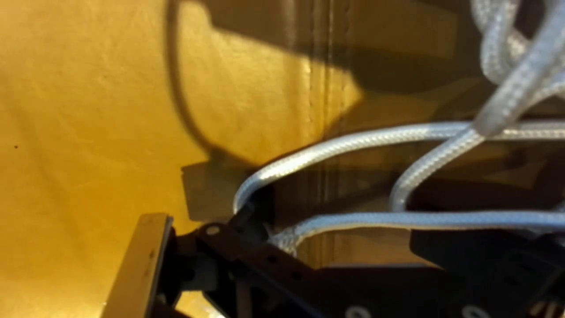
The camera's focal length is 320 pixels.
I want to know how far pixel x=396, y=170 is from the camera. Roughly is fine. roughly 14 cm
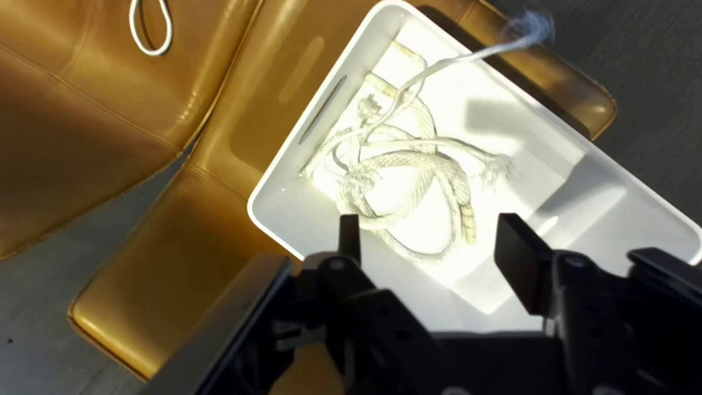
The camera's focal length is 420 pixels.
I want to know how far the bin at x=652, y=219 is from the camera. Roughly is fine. roughly 44 cm
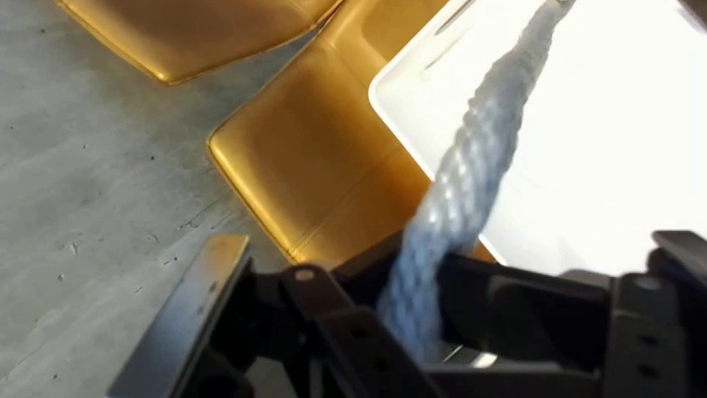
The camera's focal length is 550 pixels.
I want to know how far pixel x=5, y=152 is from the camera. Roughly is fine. roughly 60 cm
